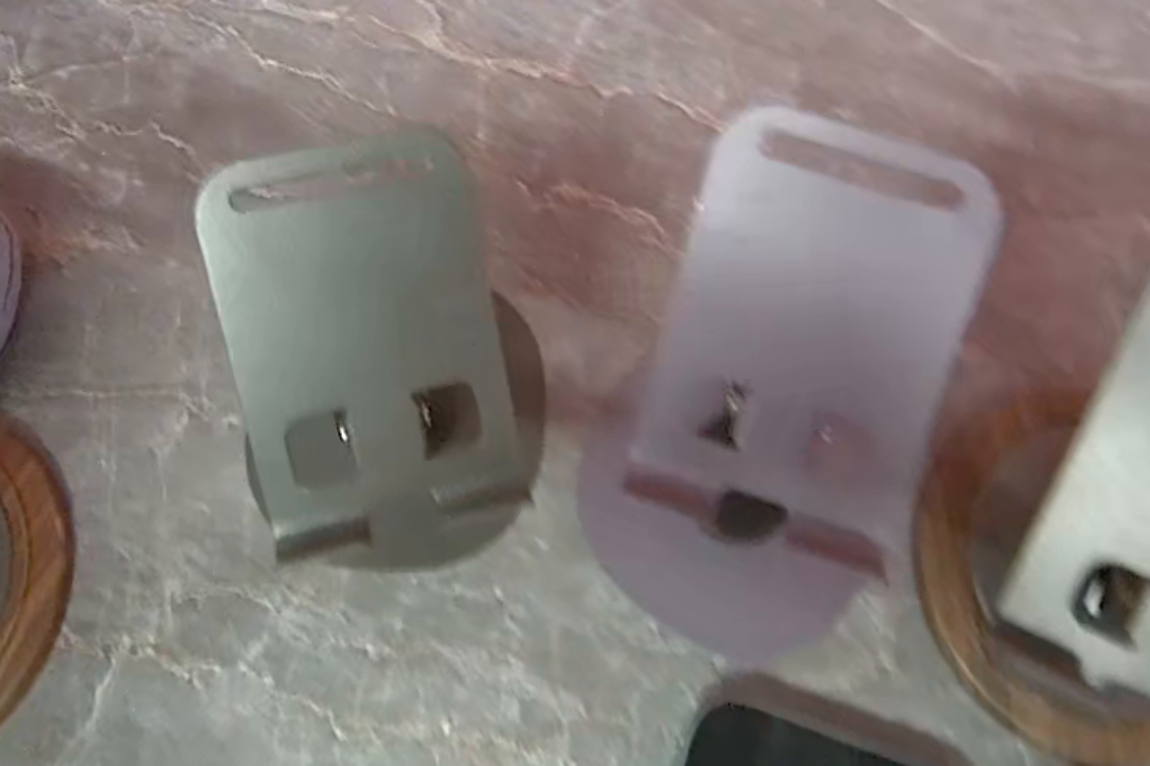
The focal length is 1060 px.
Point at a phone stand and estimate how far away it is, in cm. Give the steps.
Position in the image: (748, 487)
Opposite edges: (656, 352), (930, 433)
Size in the image = sqrt((930 - 656)**2 + (433 - 352)**2) = 286 px
Actual size ~ 5.9 cm
Depth = focal length * actual size / size in the image = 1060 * 5.9 / 286 = 21.9 cm
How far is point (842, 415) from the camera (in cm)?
22.5
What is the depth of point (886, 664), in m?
0.277
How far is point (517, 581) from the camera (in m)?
0.282
